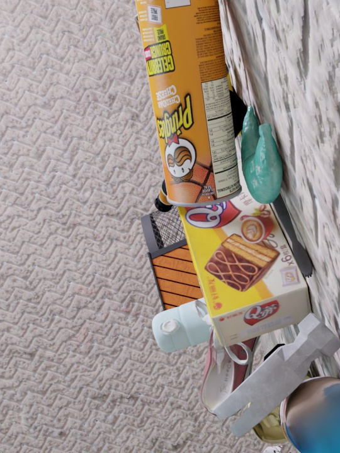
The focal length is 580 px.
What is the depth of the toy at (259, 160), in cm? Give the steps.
Edge pixels: (253, 106), (262, 203)
True size ≈ 9.2 cm
Apparent size = sqrt((262 - 253)^2 + (203 - 106)^2) = 97 px
Distance = focal length * true size / apparent size = 580 * 9.2 / 97 = 55.0 cm
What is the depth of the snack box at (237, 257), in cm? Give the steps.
Edge pixels: (225, 201), (268, 332)
True size ≈ 16.7 cm
Apparent size = sqrt((268 - 225)^2 + (332 - 201)^2) = 138 px
Distance = focal length * true size / apparent size = 580 * 16.7 / 138 = 70.2 cm
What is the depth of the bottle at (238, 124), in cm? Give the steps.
Edge pixels: (242, 100), (160, 211)
True size ≈ 15.9 cm
Apparent size = sqrt((242 - 160)^2 + (211 - 100)^2) = 138 px
Distance = focal length * true size / apparent size = 580 * 15.9 / 138 = 66.8 cm
